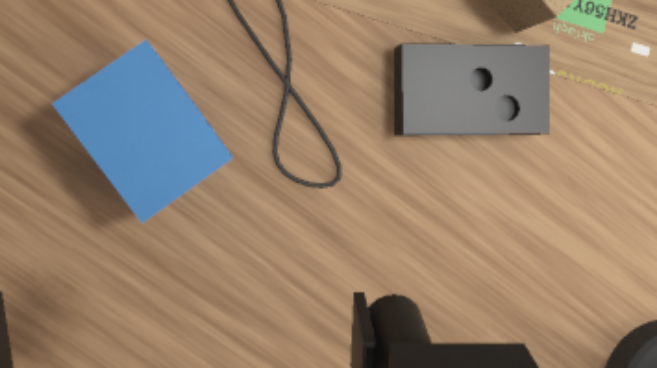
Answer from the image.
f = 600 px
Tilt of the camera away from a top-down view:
10°
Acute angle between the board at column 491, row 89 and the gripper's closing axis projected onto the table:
1°
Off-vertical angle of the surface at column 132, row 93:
90°
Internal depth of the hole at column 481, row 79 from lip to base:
1 cm
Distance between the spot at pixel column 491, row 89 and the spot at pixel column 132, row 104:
21 cm
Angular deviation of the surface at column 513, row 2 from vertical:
0°
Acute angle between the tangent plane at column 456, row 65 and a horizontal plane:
0°
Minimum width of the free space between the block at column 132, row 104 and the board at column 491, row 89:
10 cm
